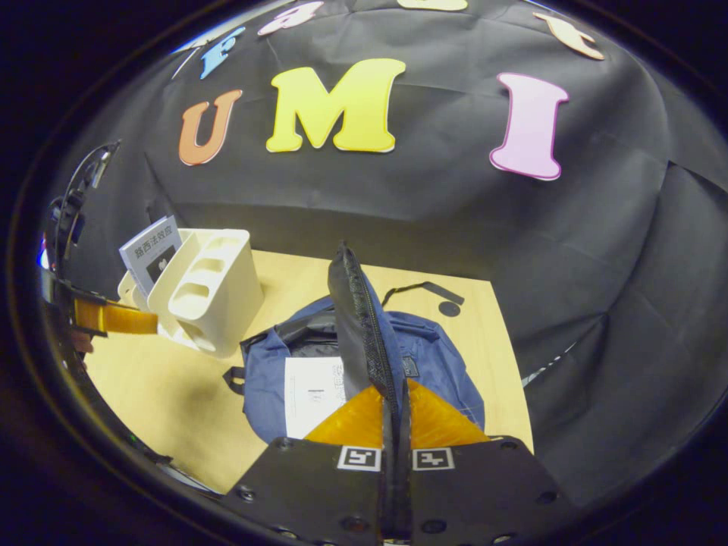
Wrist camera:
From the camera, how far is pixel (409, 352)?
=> 41.7 centimetres
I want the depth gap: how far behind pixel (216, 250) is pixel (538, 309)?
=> 13.7 centimetres
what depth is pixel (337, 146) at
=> 53.6 centimetres
